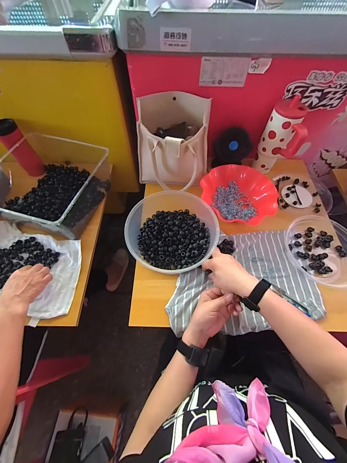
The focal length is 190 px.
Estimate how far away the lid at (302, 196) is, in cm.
65.0
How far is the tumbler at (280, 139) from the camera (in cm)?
60.0
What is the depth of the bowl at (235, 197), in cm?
60.4
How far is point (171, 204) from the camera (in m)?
0.46
